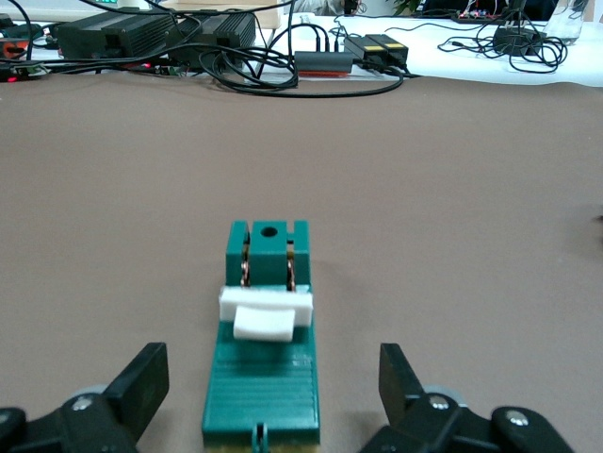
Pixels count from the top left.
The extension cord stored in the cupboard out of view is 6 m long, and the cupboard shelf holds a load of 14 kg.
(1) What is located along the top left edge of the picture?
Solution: Black electronic boxes and tangled black cables are located there.
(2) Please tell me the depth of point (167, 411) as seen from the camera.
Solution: ~0.163 m.
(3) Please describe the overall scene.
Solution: A plain brown work surface fills most of the view, with a green and white device near the lower centre and black gripper parts at both lower corners. Beyond the far edge of the surface, black cables and electronic boxes are gathered in a cluttered arrangement.
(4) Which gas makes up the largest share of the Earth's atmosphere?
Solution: Nitrogen makes up the largest share of the Earth's atmosphere.
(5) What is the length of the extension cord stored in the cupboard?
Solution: The extension cord is 6 m long.
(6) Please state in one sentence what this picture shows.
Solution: The picture shows a green device with a white handle lying on a brown surface between two black gripper fingers, with cables and electronic equipment in the background.
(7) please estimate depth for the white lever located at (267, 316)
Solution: ~0.145 m.
